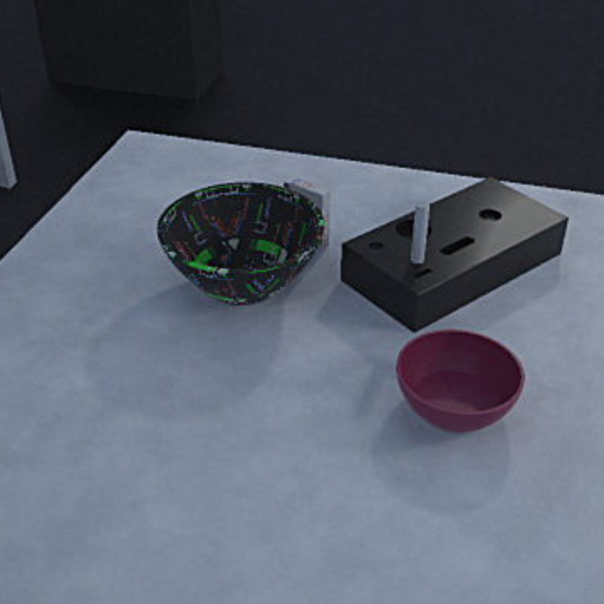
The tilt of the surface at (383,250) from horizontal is 4°.
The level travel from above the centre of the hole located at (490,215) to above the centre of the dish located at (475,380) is 21.6 cm.
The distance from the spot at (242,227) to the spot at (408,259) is 16.3 cm.
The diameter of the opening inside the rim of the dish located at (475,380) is 8.9 cm.
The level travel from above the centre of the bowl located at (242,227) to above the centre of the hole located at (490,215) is 23.4 cm.
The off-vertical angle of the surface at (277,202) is 21°.
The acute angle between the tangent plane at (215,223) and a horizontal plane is 57°.
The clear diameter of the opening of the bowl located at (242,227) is 13.5 cm.
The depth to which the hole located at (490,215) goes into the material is 0.6 cm.
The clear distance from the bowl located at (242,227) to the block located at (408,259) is 2.3 cm.
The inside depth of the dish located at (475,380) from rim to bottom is 3.0 cm.
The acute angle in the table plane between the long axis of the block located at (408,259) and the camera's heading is 52°.
